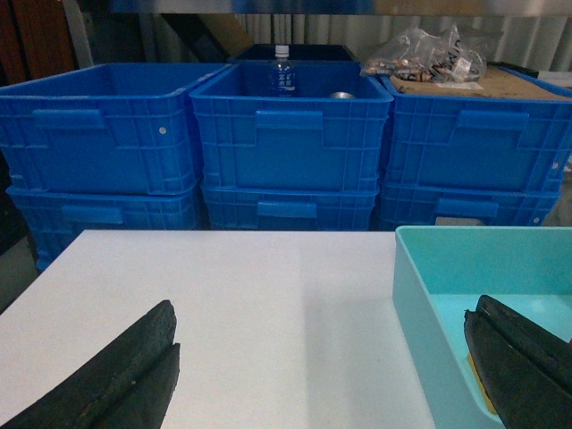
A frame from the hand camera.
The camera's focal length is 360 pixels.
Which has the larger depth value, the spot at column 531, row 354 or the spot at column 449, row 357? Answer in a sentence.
Of the spot at column 531, row 354 and the spot at column 449, row 357, the one with the larger depth is the spot at column 449, row 357.
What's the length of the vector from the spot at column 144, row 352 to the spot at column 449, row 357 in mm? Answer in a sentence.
The spot at column 144, row 352 and the spot at column 449, row 357 sit about 255 mm from each other.
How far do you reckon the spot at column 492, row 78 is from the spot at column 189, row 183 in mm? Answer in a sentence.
The actual distance between the spot at column 492, row 78 and the spot at column 189, row 183 is close to 689 mm.
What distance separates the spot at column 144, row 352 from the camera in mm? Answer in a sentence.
The spot at column 144, row 352 is at a depth of 85 mm.
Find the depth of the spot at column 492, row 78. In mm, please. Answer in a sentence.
The depth of the spot at column 492, row 78 is 791 mm.
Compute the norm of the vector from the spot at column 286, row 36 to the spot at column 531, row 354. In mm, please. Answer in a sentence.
The real-world distance between the spot at column 286, row 36 and the spot at column 531, row 354 is approximately 2089 mm.
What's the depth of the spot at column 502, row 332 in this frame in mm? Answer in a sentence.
From where the picture was taken, the spot at column 502, row 332 is about 86 mm away.
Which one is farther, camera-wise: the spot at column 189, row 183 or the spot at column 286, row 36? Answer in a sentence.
Comparing how far the spot at column 189, row 183 and the spot at column 286, row 36 are from the camera, the farther is the spot at column 286, row 36.
